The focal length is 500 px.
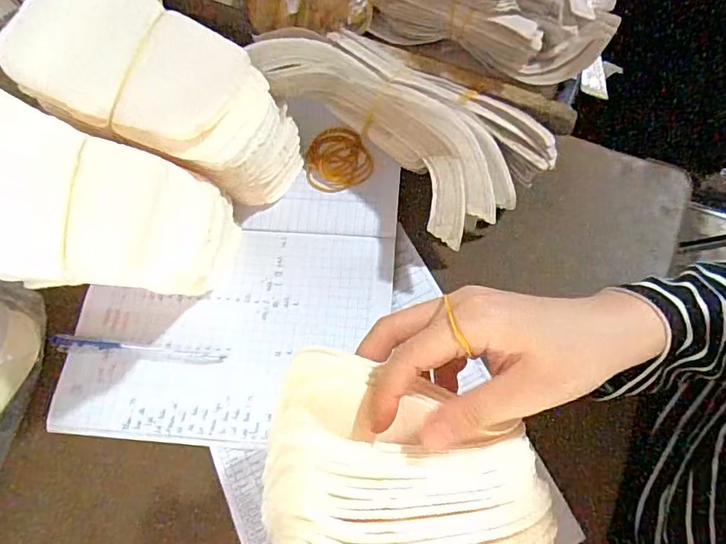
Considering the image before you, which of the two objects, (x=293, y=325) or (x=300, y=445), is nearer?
(x=300, y=445)

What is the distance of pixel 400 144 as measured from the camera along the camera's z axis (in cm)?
40.2

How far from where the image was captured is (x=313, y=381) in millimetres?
253

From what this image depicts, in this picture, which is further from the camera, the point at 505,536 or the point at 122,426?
the point at 122,426

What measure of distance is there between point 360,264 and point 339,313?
0.043m

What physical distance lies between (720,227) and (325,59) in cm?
77.1

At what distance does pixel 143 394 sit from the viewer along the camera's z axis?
0.380m

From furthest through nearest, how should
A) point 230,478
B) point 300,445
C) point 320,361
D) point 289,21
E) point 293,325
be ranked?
point 289,21, point 293,325, point 230,478, point 320,361, point 300,445

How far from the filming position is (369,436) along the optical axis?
254 millimetres

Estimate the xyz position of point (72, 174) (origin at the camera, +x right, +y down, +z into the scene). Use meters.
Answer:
(-0.179, -0.060, 0.309)

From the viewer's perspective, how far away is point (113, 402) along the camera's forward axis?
37.9cm

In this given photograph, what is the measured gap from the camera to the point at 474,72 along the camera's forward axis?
469 millimetres

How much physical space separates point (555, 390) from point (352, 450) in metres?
0.103

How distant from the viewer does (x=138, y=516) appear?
36.9 centimetres

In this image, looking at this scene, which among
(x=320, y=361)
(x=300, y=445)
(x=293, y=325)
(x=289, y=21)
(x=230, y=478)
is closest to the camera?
(x=300, y=445)

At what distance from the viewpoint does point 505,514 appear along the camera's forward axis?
244 millimetres

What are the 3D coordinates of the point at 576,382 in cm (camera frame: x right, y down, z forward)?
(10.6, 5.5, 24.8)

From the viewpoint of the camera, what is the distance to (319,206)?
0.428 metres

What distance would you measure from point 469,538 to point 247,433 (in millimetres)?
187

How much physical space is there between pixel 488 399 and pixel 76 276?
261 millimetres

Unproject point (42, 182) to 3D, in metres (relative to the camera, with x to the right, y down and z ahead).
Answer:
(-0.193, -0.054, 0.303)

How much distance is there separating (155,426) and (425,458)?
0.224 metres

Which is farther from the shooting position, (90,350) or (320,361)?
(90,350)
